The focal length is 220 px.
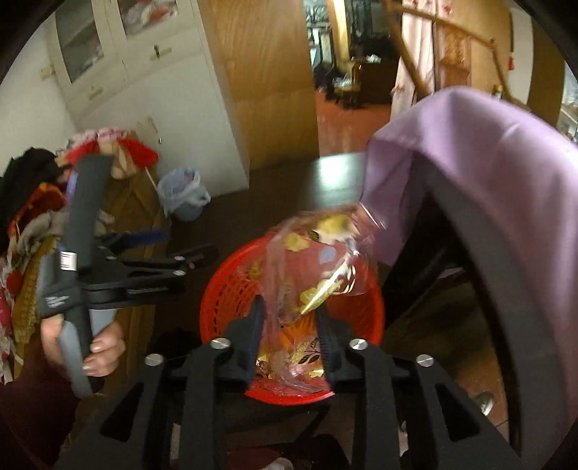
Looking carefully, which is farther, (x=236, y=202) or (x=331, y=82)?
(x=331, y=82)

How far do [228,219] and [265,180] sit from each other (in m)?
0.373

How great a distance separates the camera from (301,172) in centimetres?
135.9

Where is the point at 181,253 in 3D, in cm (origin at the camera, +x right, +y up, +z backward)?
(-9.0, -0.6, -16.7)

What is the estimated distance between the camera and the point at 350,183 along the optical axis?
1254 mm

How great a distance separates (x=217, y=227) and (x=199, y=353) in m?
1.127

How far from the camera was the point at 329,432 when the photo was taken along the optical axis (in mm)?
535

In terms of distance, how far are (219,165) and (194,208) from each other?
10.95 inches

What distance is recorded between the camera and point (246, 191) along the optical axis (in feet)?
4.246

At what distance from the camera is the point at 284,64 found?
101.2 cm

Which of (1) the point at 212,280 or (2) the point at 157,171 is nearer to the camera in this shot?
(1) the point at 212,280

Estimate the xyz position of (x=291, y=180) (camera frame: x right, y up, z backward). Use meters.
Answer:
(0.006, 0.401, -1.317)

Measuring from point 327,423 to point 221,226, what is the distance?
3.373 ft

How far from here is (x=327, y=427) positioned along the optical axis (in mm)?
547

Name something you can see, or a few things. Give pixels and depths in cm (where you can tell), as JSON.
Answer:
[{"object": "basket", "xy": [223, 289], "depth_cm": 27.5}, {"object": "clear pink floral plastic bag", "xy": [310, 275]}, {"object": "purple cloth", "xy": [488, 180]}]

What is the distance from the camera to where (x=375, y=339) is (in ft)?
0.673

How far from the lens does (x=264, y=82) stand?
109.0 cm

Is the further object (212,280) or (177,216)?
(177,216)
